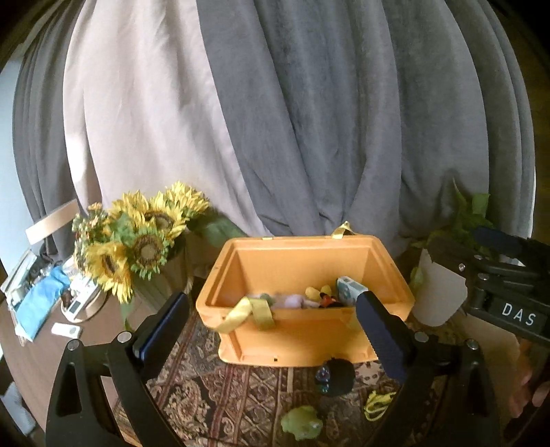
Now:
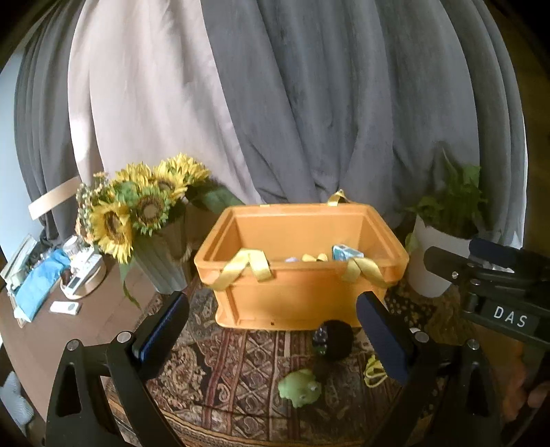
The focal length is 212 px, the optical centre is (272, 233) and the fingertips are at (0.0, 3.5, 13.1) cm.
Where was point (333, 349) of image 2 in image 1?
[335, 388]
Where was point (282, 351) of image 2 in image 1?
[284, 387]
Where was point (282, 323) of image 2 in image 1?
[285, 359]
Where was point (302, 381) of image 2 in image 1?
[304, 418]
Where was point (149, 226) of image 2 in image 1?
[148, 268]
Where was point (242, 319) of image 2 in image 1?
[245, 355]
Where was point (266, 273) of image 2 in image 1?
[269, 320]
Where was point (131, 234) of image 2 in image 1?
[129, 277]
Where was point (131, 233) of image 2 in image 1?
[130, 276]
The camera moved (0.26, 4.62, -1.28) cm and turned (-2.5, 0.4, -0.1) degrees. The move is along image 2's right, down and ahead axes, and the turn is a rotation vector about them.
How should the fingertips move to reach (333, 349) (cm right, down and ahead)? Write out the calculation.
Same point in image 1: (335, 388)
Lens distortion: too large to triangulate
Depth: about 24.3 cm
Right of the camera: about 8.1 cm
Down from the camera: about 15.4 cm
Offset = (right, down, depth) - fingertips = (8.1, 15.4, 24.3) - (0.0, 3.5, 13.1) = (8.1, 11.9, 11.2) cm
Between the fingers? no
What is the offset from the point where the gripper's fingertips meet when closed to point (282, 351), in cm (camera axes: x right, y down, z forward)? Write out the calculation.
Same point in image 1: (284, 387)
Lens distortion: too large to triangulate
Depth: about 29.2 cm
Right of the camera: about 1.4 cm
Down from the camera: about 18.3 cm
Offset = (right, down, depth) - fingertips = (1.4, 18.3, 29.2) - (0.0, 3.5, 13.1) = (1.4, 14.8, 16.1) cm
Between the fingers? no
